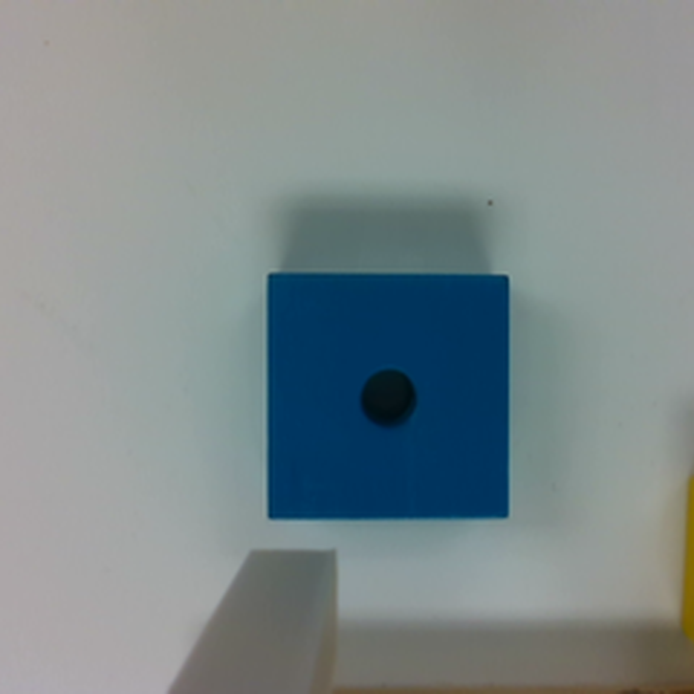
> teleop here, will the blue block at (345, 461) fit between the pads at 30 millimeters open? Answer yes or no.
No
